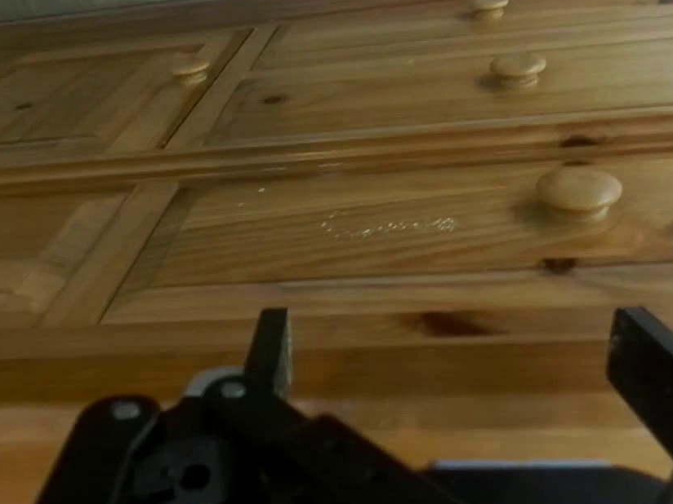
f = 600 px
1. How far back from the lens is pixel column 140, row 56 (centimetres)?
76.5 centimetres
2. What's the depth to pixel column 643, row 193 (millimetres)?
360 millimetres
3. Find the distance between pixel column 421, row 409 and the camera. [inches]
9.7 inches
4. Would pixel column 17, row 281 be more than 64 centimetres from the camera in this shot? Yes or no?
No
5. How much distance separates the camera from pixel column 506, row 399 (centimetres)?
24.6 centimetres
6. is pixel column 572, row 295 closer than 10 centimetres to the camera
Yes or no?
No
